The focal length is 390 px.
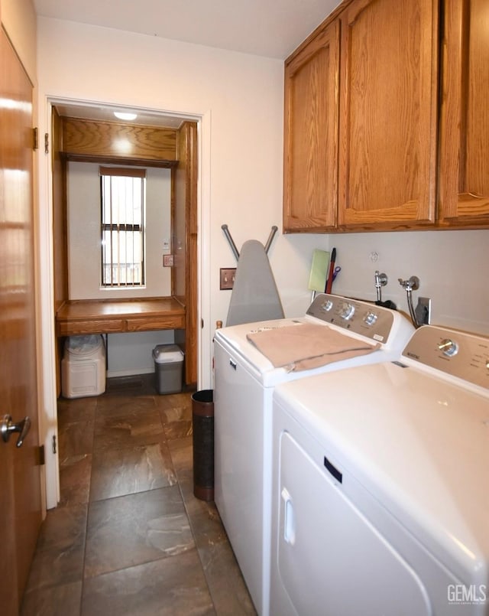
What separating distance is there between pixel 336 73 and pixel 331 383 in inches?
50.1

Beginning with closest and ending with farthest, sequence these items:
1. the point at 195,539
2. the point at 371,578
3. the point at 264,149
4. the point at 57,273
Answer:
the point at 371,578 → the point at 195,539 → the point at 264,149 → the point at 57,273

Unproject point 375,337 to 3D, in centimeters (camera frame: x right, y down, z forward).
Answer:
(50, 11, 149)

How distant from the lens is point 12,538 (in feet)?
4.30

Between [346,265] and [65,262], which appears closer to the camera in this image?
[346,265]

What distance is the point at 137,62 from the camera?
188cm

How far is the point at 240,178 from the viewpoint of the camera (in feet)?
6.93

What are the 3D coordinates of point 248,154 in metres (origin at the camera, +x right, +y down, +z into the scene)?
(0.02, -0.82, 2.11)

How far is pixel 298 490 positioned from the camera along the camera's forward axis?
1.05m

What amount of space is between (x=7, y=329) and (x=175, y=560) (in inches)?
46.5

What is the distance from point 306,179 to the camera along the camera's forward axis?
6.29 ft

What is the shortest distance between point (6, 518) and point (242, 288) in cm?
138

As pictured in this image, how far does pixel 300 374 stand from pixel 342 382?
5.6 inches

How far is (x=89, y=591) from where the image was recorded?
1.52 metres

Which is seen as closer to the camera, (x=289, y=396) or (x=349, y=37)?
(x=289, y=396)

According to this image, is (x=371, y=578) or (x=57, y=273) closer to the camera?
(x=371, y=578)

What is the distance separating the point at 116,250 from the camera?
392 centimetres

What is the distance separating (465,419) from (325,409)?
0.32m

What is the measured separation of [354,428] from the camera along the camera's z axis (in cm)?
90

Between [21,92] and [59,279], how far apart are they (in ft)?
6.65

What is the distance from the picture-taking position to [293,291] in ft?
7.48

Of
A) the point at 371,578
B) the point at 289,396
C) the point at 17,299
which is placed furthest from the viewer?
the point at 17,299

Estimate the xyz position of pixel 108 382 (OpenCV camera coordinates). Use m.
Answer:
(-1.33, 0.72, 3.84)
